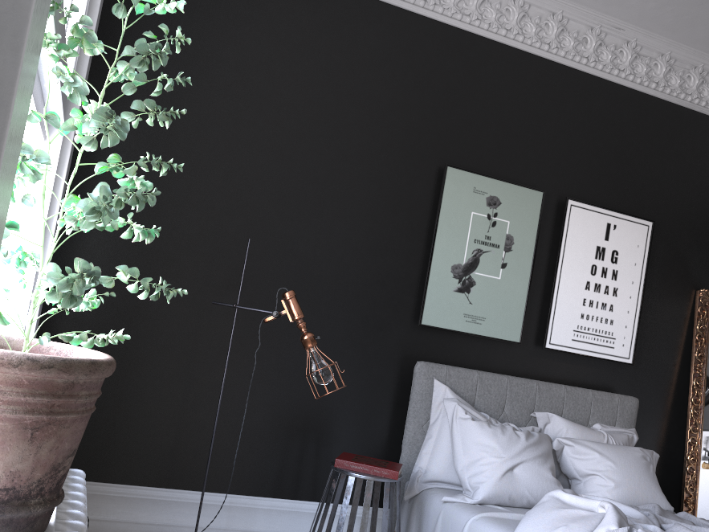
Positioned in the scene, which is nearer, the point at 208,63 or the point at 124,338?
the point at 124,338

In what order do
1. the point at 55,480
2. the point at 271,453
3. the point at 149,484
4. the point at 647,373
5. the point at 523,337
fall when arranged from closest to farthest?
the point at 55,480, the point at 149,484, the point at 271,453, the point at 523,337, the point at 647,373

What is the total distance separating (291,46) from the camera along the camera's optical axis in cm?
440

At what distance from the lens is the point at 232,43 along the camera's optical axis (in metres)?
4.27

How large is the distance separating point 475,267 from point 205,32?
7.37 feet

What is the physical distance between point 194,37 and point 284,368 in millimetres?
2032

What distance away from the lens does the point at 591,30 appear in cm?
516

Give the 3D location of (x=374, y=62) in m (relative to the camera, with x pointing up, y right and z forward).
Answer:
(1.30, 0.13, 4.60)

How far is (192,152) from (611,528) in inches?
116

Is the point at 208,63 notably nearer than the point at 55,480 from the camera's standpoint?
No

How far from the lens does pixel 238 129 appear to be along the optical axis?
14.0ft

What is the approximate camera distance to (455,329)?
15.4 feet

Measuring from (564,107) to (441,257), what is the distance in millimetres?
1473

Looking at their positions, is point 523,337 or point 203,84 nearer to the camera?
point 203,84

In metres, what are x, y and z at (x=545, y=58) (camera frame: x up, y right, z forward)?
(1.45, 1.34, 5.08)

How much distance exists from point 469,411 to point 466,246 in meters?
1.10

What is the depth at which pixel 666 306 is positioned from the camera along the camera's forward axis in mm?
5412

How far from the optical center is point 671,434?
540cm

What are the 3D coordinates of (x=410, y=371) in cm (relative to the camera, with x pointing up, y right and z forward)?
(-69, 37, 463)

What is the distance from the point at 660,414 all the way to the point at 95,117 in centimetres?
515

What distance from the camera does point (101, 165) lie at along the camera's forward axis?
1.37 meters

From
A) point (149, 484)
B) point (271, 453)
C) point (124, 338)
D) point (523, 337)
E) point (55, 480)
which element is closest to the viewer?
point (55, 480)

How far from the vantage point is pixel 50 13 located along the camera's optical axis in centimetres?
132
